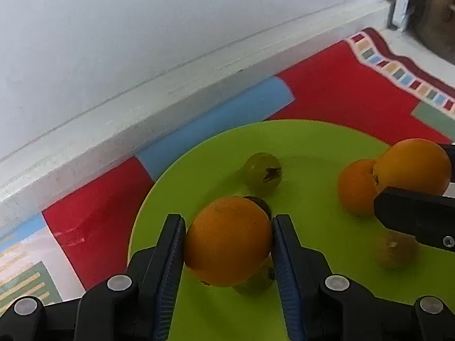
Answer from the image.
Along the camera's viewing axis, the orange at pixel x=229, y=236 is 105 mm out.
The real-world width of the orange at pixel x=229, y=236 is close to 34 mm.
